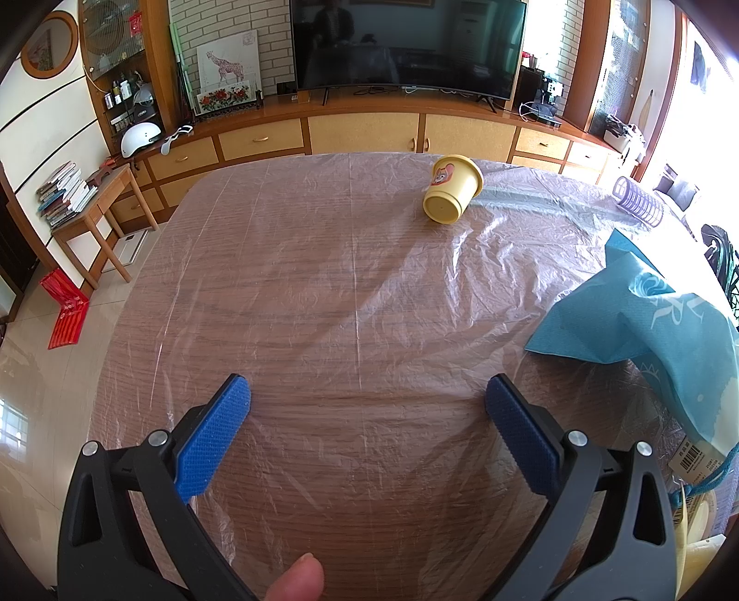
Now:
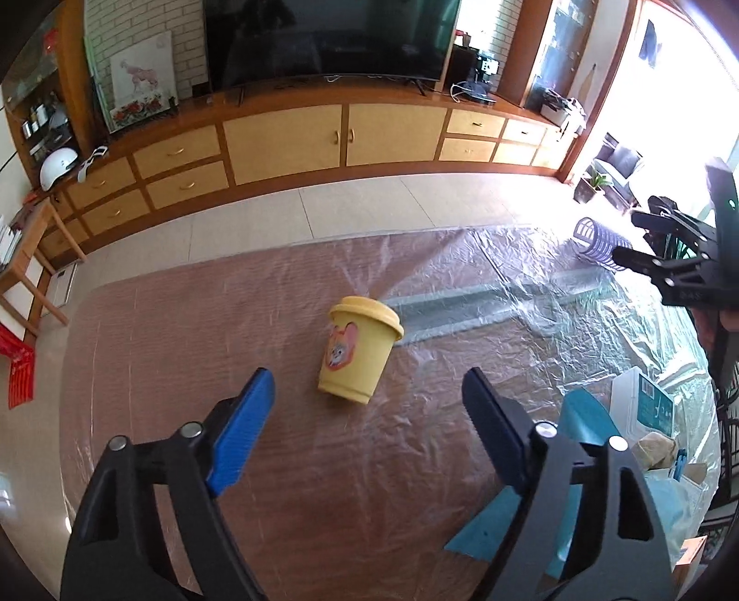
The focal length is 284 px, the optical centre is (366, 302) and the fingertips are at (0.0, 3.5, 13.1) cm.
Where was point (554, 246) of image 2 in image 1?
[595, 194]
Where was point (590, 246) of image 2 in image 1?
[625, 197]
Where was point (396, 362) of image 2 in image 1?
[477, 212]
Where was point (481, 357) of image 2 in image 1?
[540, 228]
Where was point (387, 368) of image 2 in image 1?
[470, 212]
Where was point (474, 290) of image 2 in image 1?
[532, 194]
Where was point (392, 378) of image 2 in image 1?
[475, 220]
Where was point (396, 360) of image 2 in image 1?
[477, 211]
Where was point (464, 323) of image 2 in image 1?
[526, 207]
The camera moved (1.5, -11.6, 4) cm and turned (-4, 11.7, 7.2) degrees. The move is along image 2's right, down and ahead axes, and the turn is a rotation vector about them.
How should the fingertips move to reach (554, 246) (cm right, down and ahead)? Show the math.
In image 1: (595, 194)
Lens distortion: too large to triangulate
Depth by eye: about 22.2 cm
Right of the camera: about 17.8 cm
Down from the camera: about -5.3 cm
From the fingertips = (right, down, depth) - fingertips = (17.8, -5.3, 22.2) - (0.0, 3.5, 13.1) = (17.8, -8.8, 9.1) cm
Between the fingers? no
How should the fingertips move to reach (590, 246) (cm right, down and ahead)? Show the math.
In image 1: (625, 197)
Lens distortion: too large to triangulate
Depth by eye: about 21.5 cm
Right of the camera: about 22.6 cm
Down from the camera: about -5.6 cm
From the fingertips = (right, down, depth) - fingertips = (22.6, -5.6, 21.5) - (0.0, 3.5, 13.1) = (22.6, -9.1, 8.4) cm
Between the fingers? no
